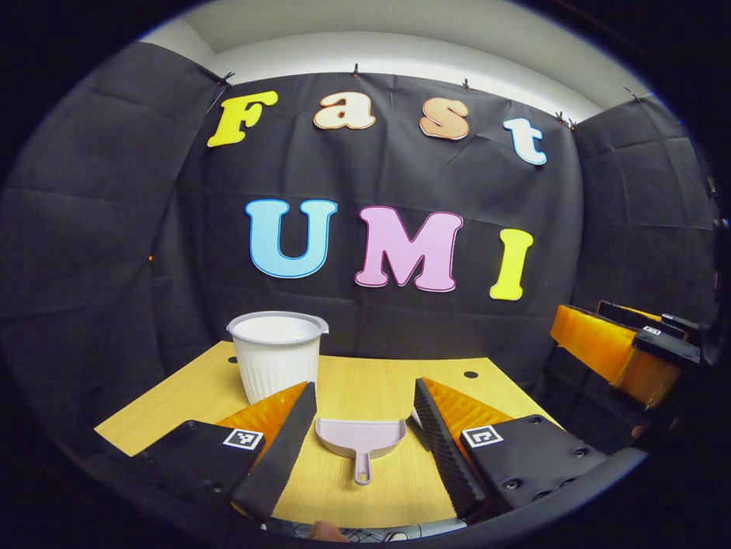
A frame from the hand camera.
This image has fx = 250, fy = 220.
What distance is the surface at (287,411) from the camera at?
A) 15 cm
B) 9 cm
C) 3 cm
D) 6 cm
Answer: B
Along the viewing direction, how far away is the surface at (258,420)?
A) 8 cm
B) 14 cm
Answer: A
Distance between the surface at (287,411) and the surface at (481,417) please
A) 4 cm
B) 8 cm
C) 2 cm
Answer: B
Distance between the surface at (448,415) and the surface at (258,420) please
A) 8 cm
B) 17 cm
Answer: A
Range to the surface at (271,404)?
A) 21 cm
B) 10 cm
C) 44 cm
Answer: B
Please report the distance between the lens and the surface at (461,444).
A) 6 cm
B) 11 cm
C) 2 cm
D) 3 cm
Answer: A
